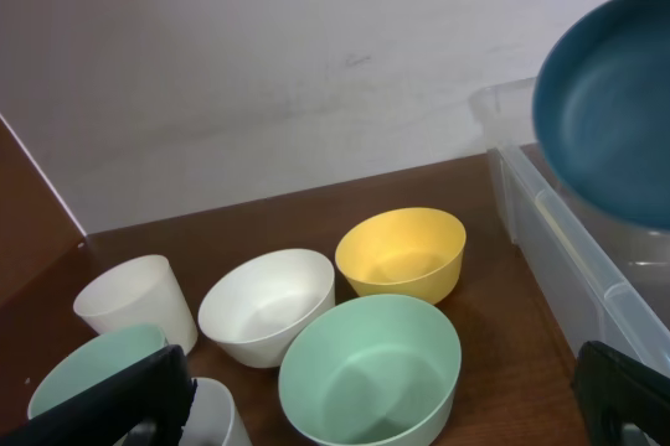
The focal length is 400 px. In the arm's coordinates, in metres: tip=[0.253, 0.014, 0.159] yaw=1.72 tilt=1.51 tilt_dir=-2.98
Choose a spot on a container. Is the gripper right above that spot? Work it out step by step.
Container: pixel (401, 252)
Where the gripper would land: below the image
Offset right in the image: about -0.020 m
Offset up in the image: about 0.288 m
Image right, in the arm's axes = (cos(yaw), sin(yaw)) = (cos(1.72), sin(1.72)) = (-0.149, 0.989)
Image up, in the arm's axes = (-sin(yaw), cos(yaw)) = (-0.989, -0.149)
Move = offset right * image right + offset up * image up = -0.020 * (-0.149, 0.989) + 0.288 * (-0.989, -0.149) = (-0.282, -0.063) m
Goal = tip + move = (0.253, 0.014) + (-0.282, -0.063) = (-0.029, -0.049) m
Distance to move = sqrt((-0.282)^2 + (-0.063)^2) = 0.289 m
Lined up (within 0.02 m)? 0.289 >= 0.02, so no
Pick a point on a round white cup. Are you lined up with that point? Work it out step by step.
Round white cup: pixel (271, 296)
Where the gripper would land: below the image
Offset right in the image: about -0.149 m
Offset up in the image: about 0.239 m
Image right, in the arm's axes = (cos(yaw), sin(yaw)) = (cos(1.72), sin(1.72)) = (-0.149, 0.989)
Image up, in the arm's axes = (-sin(yaw), cos(yaw)) = (-0.989, -0.149)
Move = offset right * image right + offset up * image up = -0.149 * (-0.149, 0.989) + 0.239 * (-0.989, -0.149) = (-0.214, -0.183) m
Goal = tip + move = (0.253, 0.014) + (-0.214, -0.183) = (0.039, -0.169) m
Distance to move = sqrt((-0.214)^2 + (-0.183)^2) = 0.282 m
Lined up (within 0.02 m)? 0.282 >= 0.02, so no
